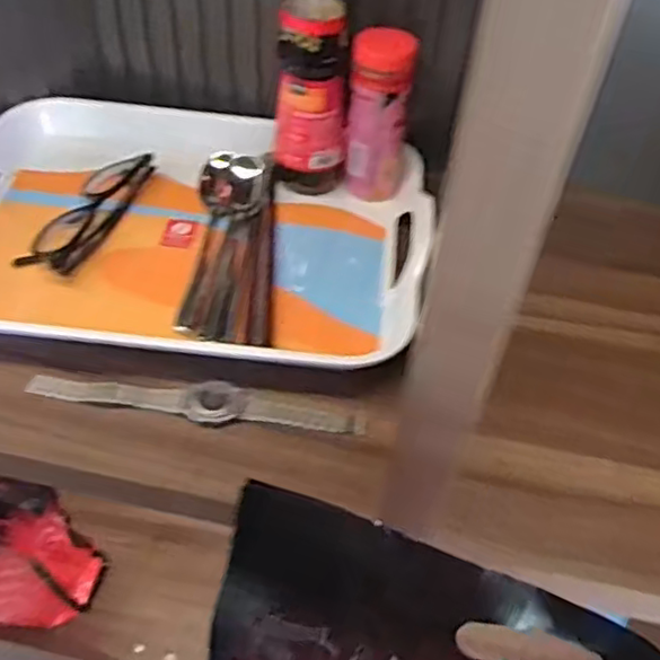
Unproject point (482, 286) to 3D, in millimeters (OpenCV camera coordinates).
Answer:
(56, -16, 262)

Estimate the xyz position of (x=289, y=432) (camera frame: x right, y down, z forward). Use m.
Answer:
(-0.026, 0.066, 0.459)

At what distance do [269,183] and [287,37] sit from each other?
0.384ft

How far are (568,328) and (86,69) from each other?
46.4 centimetres

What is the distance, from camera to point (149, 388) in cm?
47.2

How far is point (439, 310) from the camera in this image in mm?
275

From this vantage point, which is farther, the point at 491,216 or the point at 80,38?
the point at 80,38

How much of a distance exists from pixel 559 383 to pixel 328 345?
180mm

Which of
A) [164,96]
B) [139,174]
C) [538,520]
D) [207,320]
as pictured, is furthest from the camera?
[164,96]

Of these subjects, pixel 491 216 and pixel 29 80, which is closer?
pixel 491 216

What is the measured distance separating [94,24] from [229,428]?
37.6 cm

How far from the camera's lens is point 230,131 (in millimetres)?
799

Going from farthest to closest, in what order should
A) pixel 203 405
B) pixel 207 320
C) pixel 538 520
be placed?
pixel 207 320
pixel 203 405
pixel 538 520

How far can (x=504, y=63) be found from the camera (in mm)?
203

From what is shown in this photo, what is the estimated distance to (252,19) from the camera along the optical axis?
0.589m

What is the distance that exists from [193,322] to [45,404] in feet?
0.371

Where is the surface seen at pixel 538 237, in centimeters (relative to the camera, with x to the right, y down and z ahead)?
(7.2, -3.2, 24.6)

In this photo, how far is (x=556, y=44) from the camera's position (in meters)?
0.196

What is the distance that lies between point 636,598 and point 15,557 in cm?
53.3

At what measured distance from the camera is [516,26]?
19.5 cm

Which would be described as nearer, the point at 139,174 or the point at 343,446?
the point at 343,446

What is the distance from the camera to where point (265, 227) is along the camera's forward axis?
1.865 ft

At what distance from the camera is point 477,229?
246mm
